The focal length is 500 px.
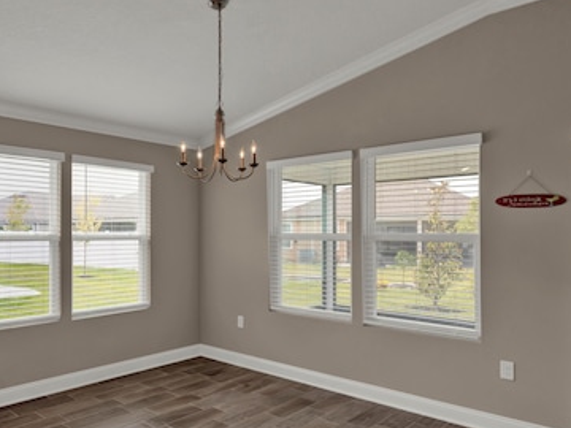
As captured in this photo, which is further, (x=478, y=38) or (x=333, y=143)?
(x=333, y=143)

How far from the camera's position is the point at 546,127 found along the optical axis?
3.73 meters

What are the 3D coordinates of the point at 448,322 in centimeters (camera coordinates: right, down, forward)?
(124, 85, 414)

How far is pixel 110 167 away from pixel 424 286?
10.1 ft

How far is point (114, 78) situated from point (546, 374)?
12.6ft

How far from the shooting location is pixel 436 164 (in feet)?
13.7

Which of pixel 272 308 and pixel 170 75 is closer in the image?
pixel 170 75

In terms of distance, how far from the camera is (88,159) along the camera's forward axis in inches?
179

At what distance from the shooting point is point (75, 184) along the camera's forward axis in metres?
4.49

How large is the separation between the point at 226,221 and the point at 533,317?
3013 mm

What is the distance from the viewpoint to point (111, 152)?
4836 millimetres

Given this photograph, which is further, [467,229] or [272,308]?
[272,308]

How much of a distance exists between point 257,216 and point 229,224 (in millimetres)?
424

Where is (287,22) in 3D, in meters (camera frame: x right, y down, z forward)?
(0.00, -1.37, 3.66)

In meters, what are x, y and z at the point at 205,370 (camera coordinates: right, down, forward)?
(-0.85, 1.63, 5.14)

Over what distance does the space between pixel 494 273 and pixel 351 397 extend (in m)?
1.61

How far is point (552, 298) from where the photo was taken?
145 inches

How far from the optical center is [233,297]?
542 centimetres

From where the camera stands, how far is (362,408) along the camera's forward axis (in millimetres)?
4238

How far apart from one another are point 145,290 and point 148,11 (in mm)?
2972

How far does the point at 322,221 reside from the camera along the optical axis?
4.83 meters
